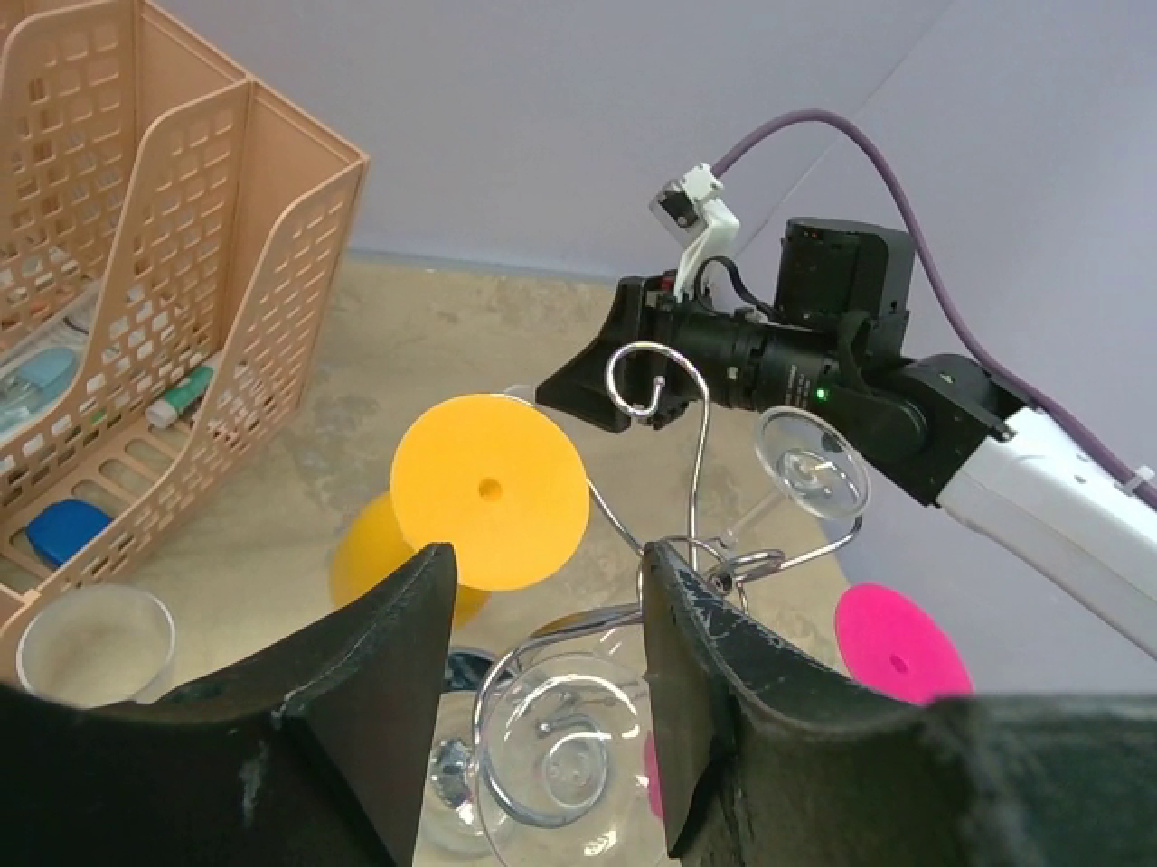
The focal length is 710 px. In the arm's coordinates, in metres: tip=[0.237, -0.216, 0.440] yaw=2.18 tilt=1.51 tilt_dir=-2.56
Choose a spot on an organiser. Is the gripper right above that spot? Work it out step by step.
Organiser: pixel (167, 185)
Spot straight below the gripper: (278, 849)
Gap right in the image ≈ -0.168 m
Gap up in the image ≈ 0.294 m
Image right, in the arm's axes = (cos(yaw), sin(yaw)) = (cos(2.18), sin(2.18)) = (-0.572, 0.820)
Image up, in the arm's axes = (-sin(yaw), cos(yaw)) = (-0.820, -0.572)
Move = gap right · image right + gap up · image up = -0.168 · (-0.572, 0.820) + 0.294 · (-0.820, -0.572) = (-0.145, -0.306) m
New position = tip + move = (0.237, -0.216) + (-0.145, -0.306) = (0.092, -0.522) m
Length of the move = √((-0.145)² + (-0.306)²) = 0.339 m
Lined up (within 0.02 m)? 0.339 ≥ 0.02, so no
